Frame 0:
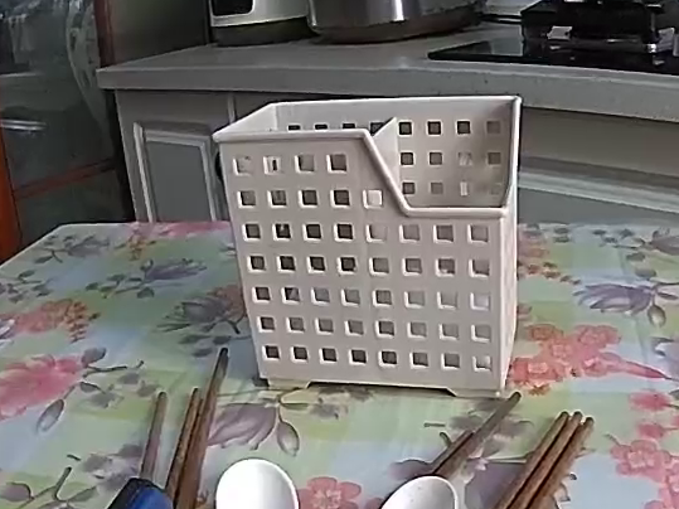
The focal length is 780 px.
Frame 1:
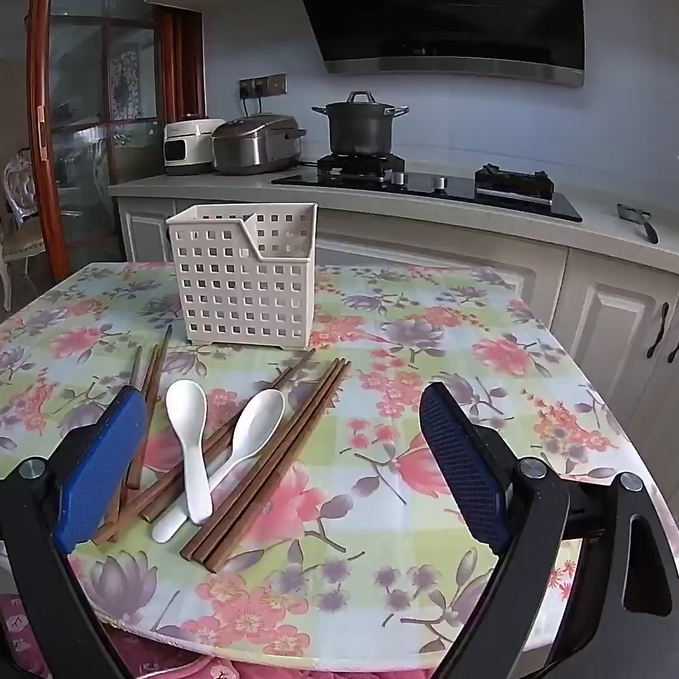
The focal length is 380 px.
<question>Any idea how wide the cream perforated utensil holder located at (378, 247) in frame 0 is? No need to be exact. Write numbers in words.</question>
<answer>Fifteen centimetres</answer>
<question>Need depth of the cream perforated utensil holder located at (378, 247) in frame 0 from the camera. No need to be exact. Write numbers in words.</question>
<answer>Thirty-nine centimetres</answer>
